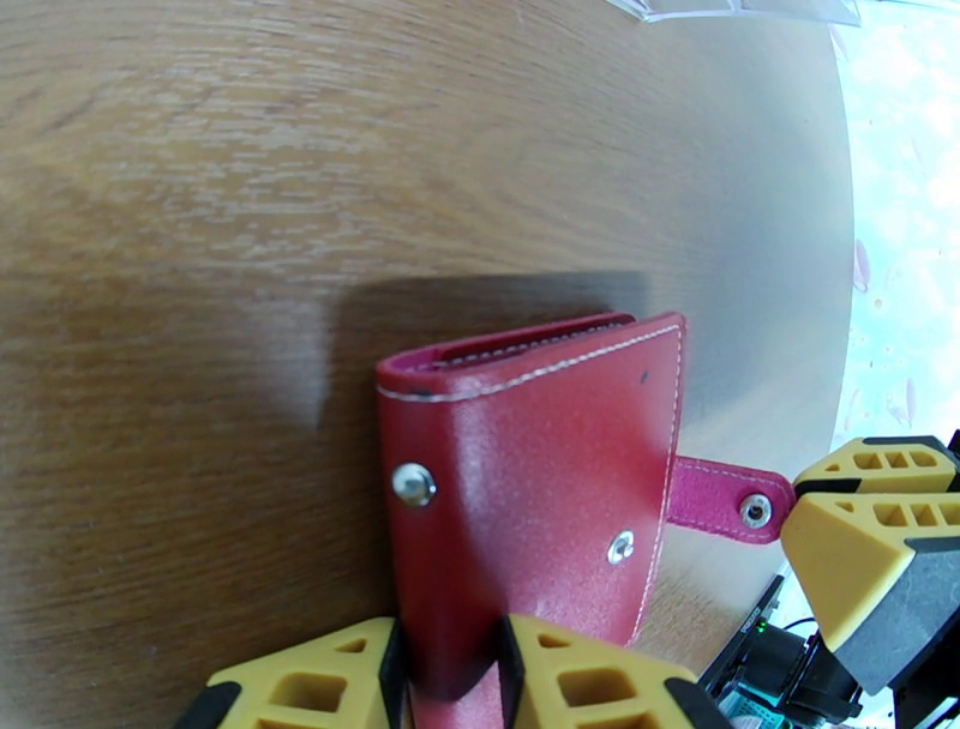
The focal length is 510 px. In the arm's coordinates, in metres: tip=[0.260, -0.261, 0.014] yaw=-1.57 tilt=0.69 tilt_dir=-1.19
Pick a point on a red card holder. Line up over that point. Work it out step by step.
Red card holder: pixel (538, 431)
Spot straight below the gripper: (471, 625)
Gap right in the picture ≈ 0.006 m
Gap up in the picture ≈ 0.042 m
Picture right, in the arm's axes = (cos(yaw), sin(yaw)) = (cos(-1.57), sin(-1.57)) = (0.001, -1.000)
Picture up, in the arm's axes = (-sin(yaw), cos(yaw)) = (1.000, 0.001)
Move = gap right * picture right + gap up * picture up = 0.006 * (0.001, -1.000) + 0.042 * (1.000, 0.001) = (0.042, -0.006) m
Target = tip + move = (0.260, -0.261) + (0.042, -0.006) = (0.302, -0.267) m
Distance to move = sqrt(0.042^2 + (-0.006)^2) = 0.042 m
Lined up to begin with (within 0.02 m)? 0.042 >= 0.02, so no
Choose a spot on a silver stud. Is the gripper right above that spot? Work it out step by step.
Silver stud: pixel (755, 510)
Spot straight below the gripper: (471, 625)
Gap right in the picture ≈ 0.077 m
Gap up in the picture ≈ 0.008 m
Picture right, in the arm's axes = (cos(yaw), sin(yaw)) = (cos(-1.57), sin(-1.57)) = (0.001, -1.000)
Picture up, in the arm's axes = (-sin(yaw), cos(yaw)) = (1.000, 0.001)
Move = gap right * picture right + gap up * picture up = 0.077 * (0.001, -1.000) + 0.008 * (1.000, 0.001) = (0.008, -0.077) m
Target = tip + move = (0.260, -0.261) + (0.008, -0.077) = (0.268, -0.338) m
Distance to move = sqrt(0.008^2 + (-0.077)^2) = 0.077 m
Lined up (within 0.02 m)? 0.077 >= 0.02, so no
